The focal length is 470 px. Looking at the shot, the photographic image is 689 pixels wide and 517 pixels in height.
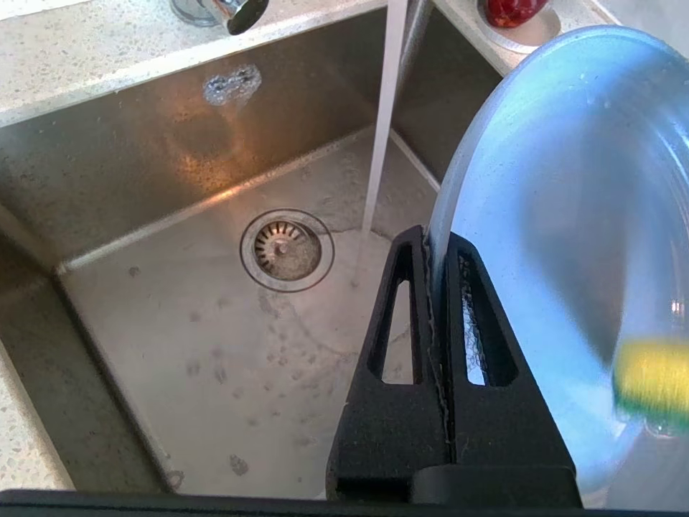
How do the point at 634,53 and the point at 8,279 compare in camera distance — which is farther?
the point at 8,279

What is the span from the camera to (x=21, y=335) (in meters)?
0.34

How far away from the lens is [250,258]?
0.55 m

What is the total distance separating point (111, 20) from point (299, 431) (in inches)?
16.41

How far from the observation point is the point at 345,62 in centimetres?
52.1

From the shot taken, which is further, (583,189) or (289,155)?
(289,155)

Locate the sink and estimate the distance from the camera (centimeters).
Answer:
[136,215], 52.4 centimeters

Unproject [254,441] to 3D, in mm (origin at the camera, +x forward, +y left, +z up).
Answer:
(471, 89, -183)

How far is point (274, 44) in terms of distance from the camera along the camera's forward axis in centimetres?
44.8

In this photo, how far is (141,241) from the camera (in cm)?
54.1

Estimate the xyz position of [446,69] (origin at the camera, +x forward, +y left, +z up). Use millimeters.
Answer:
(517, -115, 212)

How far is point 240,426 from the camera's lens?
1.558 feet

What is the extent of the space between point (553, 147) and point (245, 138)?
1.370 ft

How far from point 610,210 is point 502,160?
6.5cm

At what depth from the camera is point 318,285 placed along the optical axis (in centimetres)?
55.2

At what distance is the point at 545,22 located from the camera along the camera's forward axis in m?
0.47

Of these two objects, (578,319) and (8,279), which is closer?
(578,319)

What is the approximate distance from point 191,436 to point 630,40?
468 millimetres
